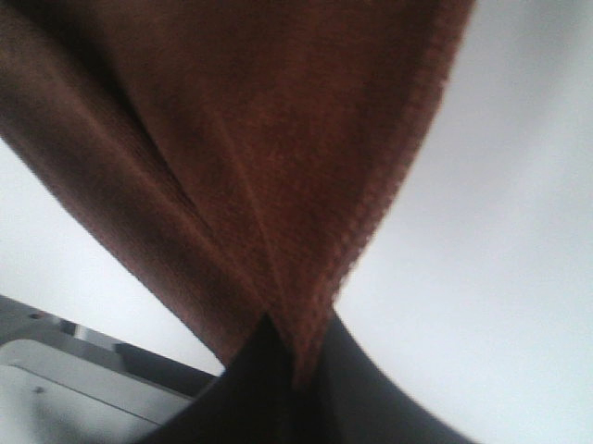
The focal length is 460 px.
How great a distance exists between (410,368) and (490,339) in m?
0.052

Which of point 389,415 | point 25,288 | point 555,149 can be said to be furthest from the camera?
point 25,288

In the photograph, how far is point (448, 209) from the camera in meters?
0.284

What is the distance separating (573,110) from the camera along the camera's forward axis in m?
0.265

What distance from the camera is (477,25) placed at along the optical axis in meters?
0.276

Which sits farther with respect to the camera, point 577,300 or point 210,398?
point 577,300

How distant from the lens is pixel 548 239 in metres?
0.273

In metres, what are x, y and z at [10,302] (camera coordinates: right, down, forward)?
(-0.223, 0.076, 0.366)

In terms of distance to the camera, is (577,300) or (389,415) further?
(577,300)

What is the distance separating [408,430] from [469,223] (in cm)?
23.7

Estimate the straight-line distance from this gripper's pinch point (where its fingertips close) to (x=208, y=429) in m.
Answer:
0.059

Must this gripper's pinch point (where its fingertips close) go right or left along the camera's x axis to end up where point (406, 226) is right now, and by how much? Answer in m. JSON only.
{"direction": "right", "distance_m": 0.068}

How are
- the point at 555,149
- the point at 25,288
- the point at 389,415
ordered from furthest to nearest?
the point at 25,288
the point at 555,149
the point at 389,415

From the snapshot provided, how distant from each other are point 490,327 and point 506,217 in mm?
68

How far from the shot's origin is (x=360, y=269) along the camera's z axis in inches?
11.76

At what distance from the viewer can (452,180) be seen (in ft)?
0.927

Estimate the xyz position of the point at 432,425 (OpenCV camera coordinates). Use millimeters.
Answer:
(19, 30, 65)

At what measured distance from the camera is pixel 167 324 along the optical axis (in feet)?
1.094

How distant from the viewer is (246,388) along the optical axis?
0.243 feet

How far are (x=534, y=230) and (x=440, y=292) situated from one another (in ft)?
0.214

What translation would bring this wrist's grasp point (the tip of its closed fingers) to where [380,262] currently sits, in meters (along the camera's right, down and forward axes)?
(0.053, 0.005, 0.175)

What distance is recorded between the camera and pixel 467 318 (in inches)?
11.27

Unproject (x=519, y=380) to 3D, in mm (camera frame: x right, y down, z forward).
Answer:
(134, 106, 283)

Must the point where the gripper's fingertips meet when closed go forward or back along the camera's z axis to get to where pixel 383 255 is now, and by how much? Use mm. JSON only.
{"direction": "forward", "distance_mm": 174}

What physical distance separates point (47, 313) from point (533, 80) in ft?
1.222

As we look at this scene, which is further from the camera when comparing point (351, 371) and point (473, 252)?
point (473, 252)

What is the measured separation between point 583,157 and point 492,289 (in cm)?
9.1
